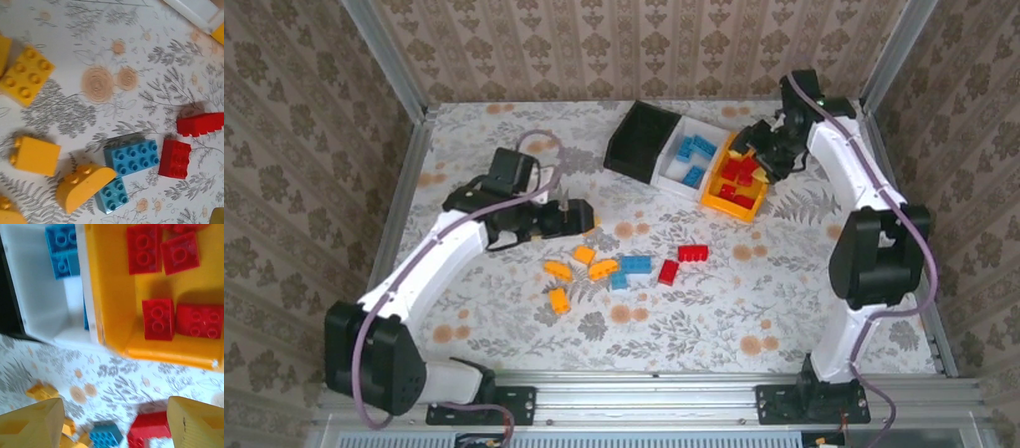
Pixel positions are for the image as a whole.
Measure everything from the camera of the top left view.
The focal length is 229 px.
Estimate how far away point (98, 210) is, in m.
0.27
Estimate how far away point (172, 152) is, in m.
0.29
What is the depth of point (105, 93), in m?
0.27
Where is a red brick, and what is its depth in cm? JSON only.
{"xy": [175, 158], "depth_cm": 28.9}
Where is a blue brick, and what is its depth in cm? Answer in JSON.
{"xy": [132, 157], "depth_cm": 25.6}
